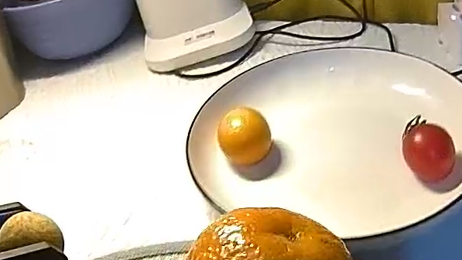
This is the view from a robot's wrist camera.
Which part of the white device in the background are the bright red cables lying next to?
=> The cables by the base of the white device are dark, not bright red.
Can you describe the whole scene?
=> A white plate with a dark rim sits on a pale surface, holding a small orange-yellow round item and a red tomato with a stem. A larger, shiny orange fruit is in the foreground, partly cut off by the bottom edge. Behind the plate are a whitish device, dark cables and part of a bluish bowl.
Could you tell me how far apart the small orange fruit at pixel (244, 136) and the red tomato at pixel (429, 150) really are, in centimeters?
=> Roughly 10.6 cm.
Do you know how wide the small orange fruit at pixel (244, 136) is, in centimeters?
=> Roughly 3.1 cm.
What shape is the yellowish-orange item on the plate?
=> Round, like a ball
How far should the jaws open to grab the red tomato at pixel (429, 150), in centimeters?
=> Roughly 3.0 cm.
